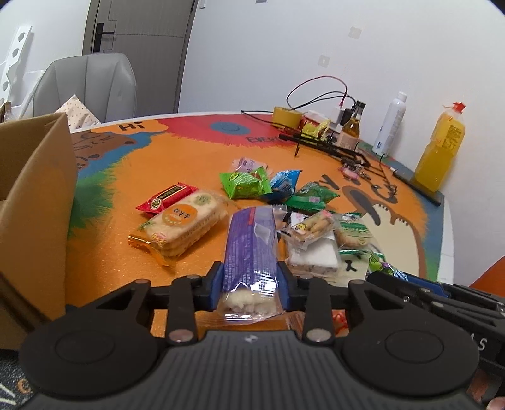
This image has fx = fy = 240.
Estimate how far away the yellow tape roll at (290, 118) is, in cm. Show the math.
Real size ≈ 7.5 cm
Edges: (272, 114), (300, 120)
Apparent size = √((300 − 272)² + (120 − 114)²) = 29 px
Depth = focal length × real size ÷ apparent size = 240 × 7.5 ÷ 29 = 62.1 cm
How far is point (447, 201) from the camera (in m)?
0.557
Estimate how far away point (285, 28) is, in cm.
90.1
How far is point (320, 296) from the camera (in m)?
0.085
